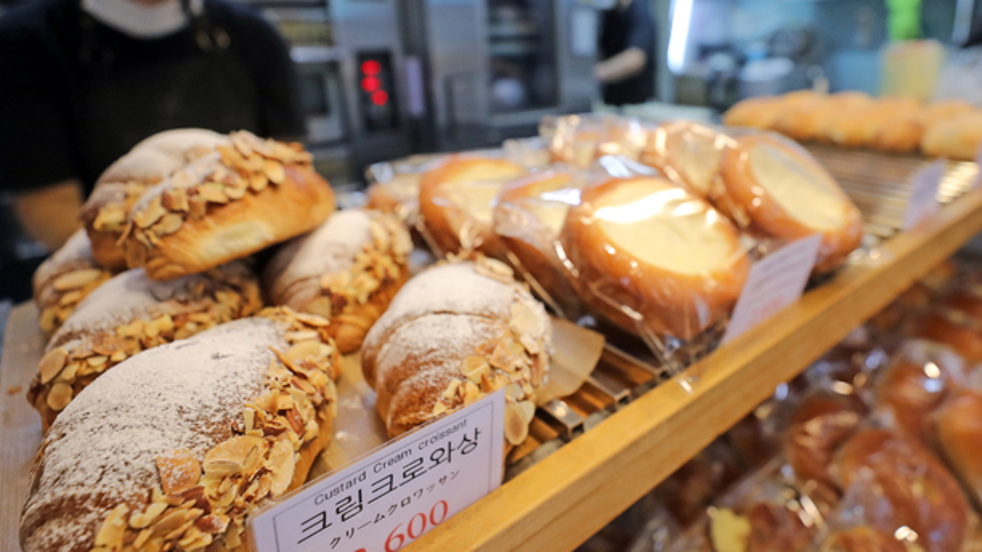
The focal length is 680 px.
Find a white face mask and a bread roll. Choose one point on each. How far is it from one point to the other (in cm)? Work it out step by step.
White face mask: pixel (132, 12), depth ≈ 79.1 cm
Bread roll: pixel (135, 326), depth ≈ 32.2 cm
Offset across the image ≈ 39.9 cm
Depth offset = 79.1 - 32.2 = 46.9 cm
Total distance = √(offset across the image² + depth offset²) = √(39.9² + 46.9²) = 61.6 cm
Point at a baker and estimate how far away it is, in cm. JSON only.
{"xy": [119, 44], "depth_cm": 81.7}
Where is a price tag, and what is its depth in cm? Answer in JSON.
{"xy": [374, 506], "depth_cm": 25.6}
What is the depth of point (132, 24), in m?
0.800
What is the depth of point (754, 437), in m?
0.605
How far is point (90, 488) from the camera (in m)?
0.235
